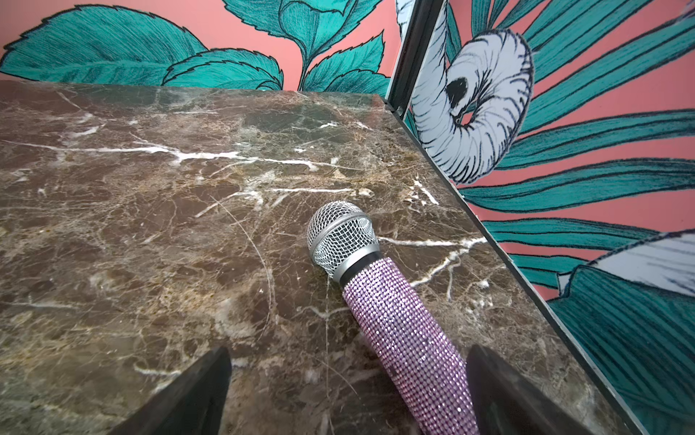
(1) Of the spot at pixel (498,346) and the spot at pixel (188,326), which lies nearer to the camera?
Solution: the spot at pixel (188,326)
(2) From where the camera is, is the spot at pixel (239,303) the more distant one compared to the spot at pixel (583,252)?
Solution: no
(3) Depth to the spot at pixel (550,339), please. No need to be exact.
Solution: 186 mm
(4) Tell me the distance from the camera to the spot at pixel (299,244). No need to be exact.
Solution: 199 mm
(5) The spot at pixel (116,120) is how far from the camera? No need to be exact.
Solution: 255 mm
